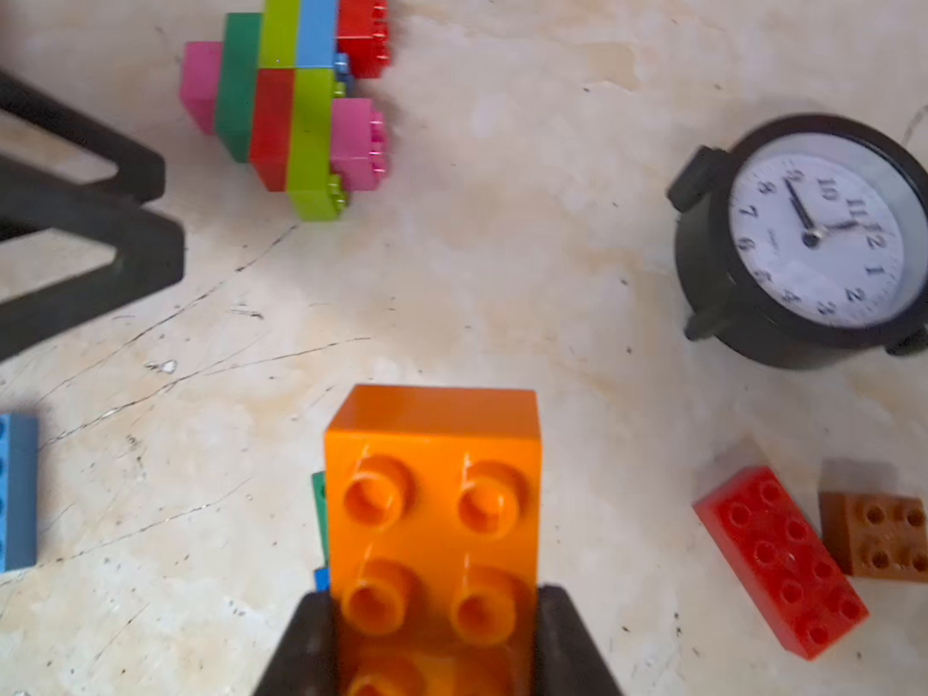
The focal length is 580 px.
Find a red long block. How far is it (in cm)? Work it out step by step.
Position in the image: (782, 561)
Endpoints: (745, 587), (817, 536)
Apparent size = √((817 − 745)² + (587 − 536)²) = 88 px
Actual size ≈ 3.6 cm
Distance = focal length × actual size / apparent size = 580 × 3.6 / 88 = 23.7 cm
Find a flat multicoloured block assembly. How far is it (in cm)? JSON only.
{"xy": [289, 82], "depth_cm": 29.3}
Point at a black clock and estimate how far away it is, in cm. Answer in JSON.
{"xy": [815, 245], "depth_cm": 26.6}
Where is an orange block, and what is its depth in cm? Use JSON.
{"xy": [433, 519], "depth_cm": 8.5}
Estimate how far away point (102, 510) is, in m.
0.27
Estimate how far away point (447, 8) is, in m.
0.34
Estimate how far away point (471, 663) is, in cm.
8.2
